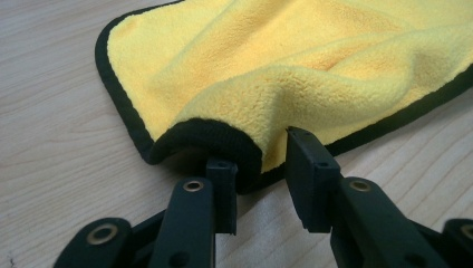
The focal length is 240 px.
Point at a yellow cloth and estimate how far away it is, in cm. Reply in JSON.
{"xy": [336, 80], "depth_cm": 10.0}
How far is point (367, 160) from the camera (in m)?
0.132
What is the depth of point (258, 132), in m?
0.087
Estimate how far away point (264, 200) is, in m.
0.121
